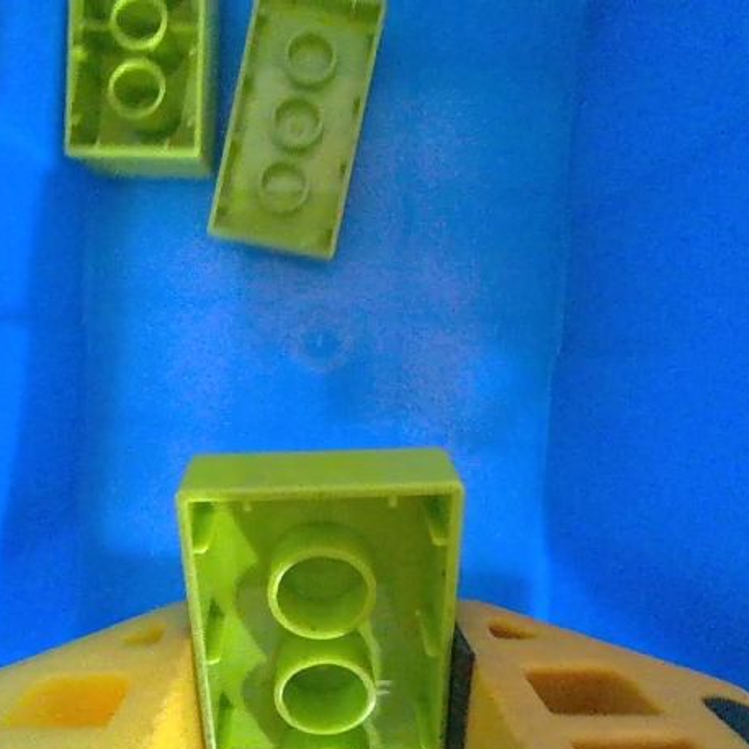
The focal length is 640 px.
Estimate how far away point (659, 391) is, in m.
0.127
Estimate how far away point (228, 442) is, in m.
0.174
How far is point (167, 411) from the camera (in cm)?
17.3
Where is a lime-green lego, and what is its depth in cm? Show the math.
Pixel: (321, 555)
Edge pixels: (192, 617), (453, 617)
Size in pixels = 453 - 192 = 261 px
True size ~ 3.2 cm
Depth = focal length * true size / size in pixels = 640 * 3.2 / 261 = 7.8 cm
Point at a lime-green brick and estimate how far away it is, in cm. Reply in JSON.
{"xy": [139, 69], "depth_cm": 15.2}
